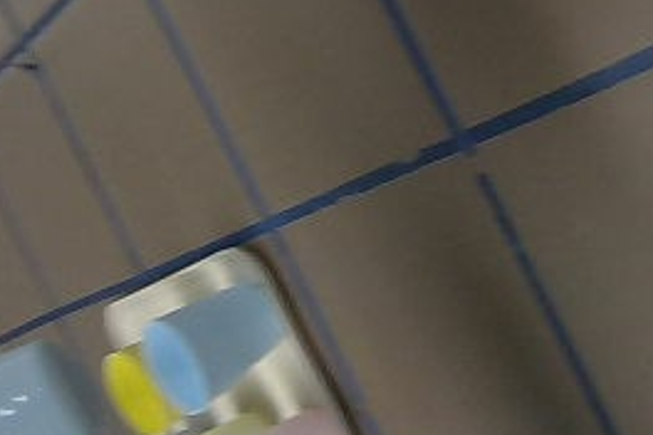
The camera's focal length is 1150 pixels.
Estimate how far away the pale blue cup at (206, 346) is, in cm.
75.0
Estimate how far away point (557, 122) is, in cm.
57.1
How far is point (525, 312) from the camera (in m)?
0.634
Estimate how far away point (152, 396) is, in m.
0.799
